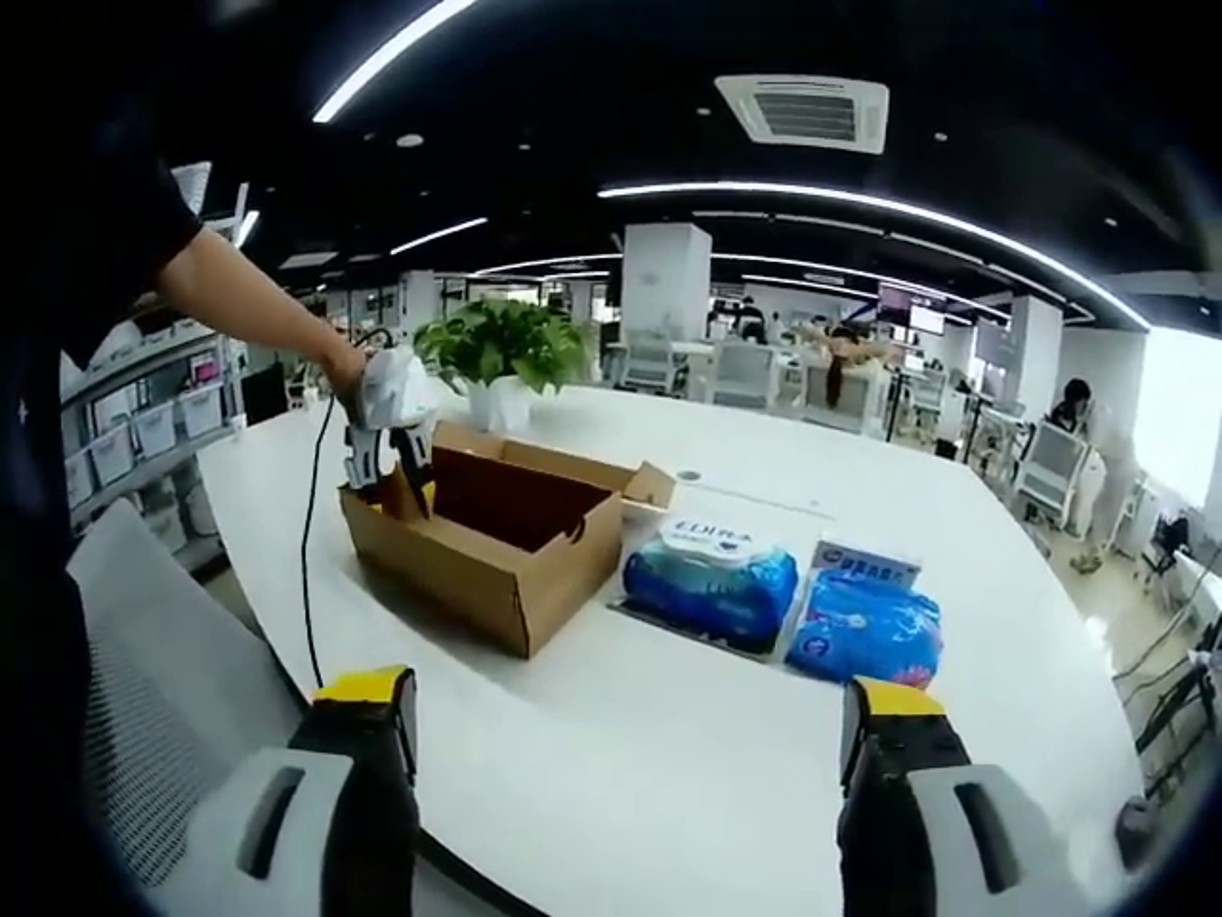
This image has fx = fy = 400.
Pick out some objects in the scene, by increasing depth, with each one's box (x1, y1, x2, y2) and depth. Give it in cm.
- blue plastic package: [787, 571, 941, 688], 27.3 cm
- blue plastic package: [622, 520, 798, 653], 32.1 cm
- open cardboard box: [340, 422, 674, 659], 45.6 cm
- green potted plant: [414, 300, 588, 434], 70.5 cm
- white office chair: [796, 355, 888, 437], 199.7 cm
- white office chair: [705, 342, 779, 413], 272.3 cm
- white office chair: [619, 331, 680, 395], 349.4 cm
- white office chair: [907, 369, 947, 439], 364.4 cm

